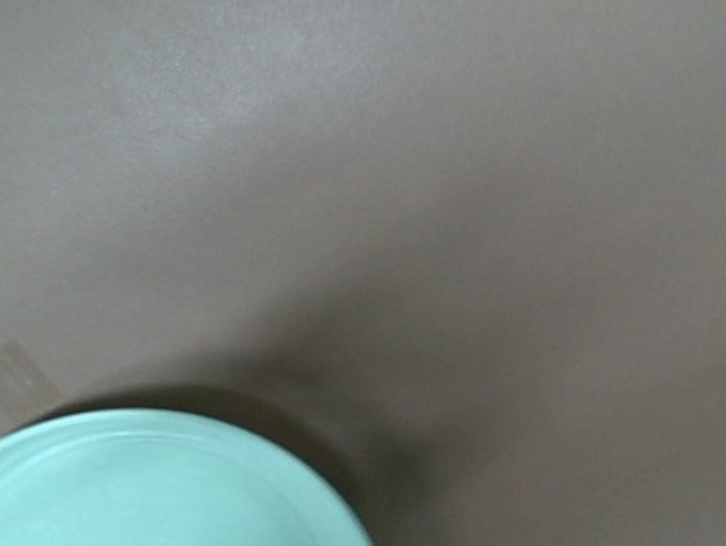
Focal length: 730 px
1. The point at column 423, row 421 nearer to the lens than the point at column 2, row 451? Reply YES or NO.
NO
2. The point at column 8, row 265 is how far from the camera?
10.8 in
3. Give the depth of the point at column 522, row 190 relative to the camera.
11.4 in
